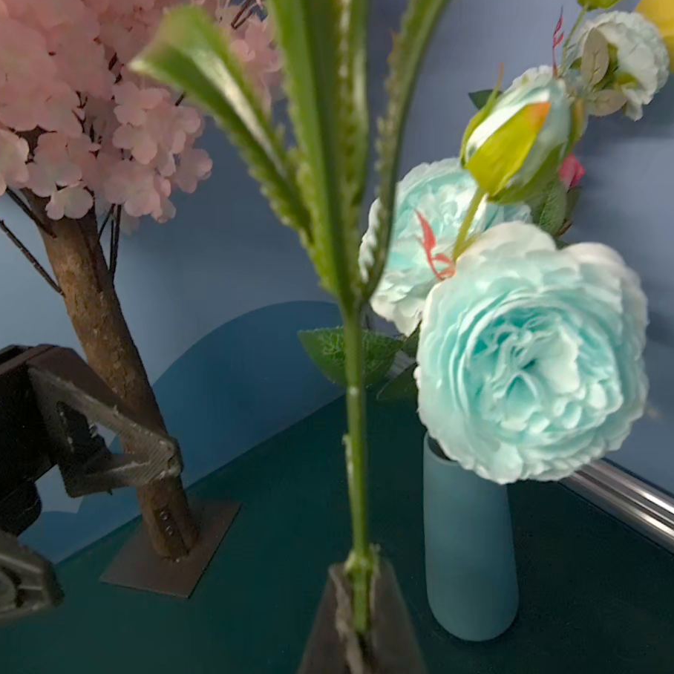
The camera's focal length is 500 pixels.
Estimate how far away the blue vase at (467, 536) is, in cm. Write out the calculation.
True span: about 8.5 cm
Endpoints: (424, 540), (512, 533)
Apparent span = sqrt((512 - 424)^2 + (540 - 533)^2) = 88 px
Depth = focal length * true span / apparent span = 500 * 8.5 / 88 = 48.3 cm
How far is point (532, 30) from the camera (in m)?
0.527
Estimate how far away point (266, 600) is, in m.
0.628
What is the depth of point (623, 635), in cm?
52.6
